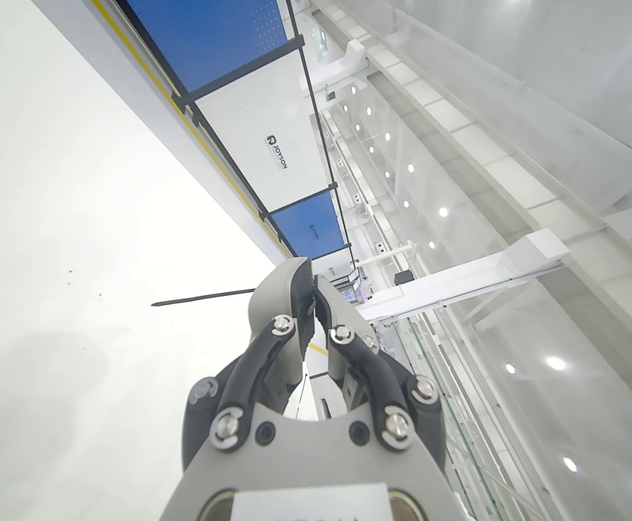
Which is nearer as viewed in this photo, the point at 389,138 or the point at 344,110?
the point at 389,138

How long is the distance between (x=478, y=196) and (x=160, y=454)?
13.306 feet

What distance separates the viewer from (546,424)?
2.931 m

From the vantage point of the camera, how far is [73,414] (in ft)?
0.510

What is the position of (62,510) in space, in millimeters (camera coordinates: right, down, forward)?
(-155, 156, 138)

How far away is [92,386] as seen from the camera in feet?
0.561

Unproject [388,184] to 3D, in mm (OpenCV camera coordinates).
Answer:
(1804, -1747, 4906)

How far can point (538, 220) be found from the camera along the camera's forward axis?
2422 millimetres

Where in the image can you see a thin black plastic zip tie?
(179, 301)

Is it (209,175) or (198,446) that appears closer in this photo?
(198,446)

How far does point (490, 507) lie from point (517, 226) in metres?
4.539

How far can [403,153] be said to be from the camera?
427.4 centimetres

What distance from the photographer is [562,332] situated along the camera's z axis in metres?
2.532

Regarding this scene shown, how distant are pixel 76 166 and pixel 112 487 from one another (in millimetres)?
270

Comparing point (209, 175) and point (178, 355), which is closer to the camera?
point (178, 355)

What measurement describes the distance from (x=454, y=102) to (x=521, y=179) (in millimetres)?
1622

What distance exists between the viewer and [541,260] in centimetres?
225.4

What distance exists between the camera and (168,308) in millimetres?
264
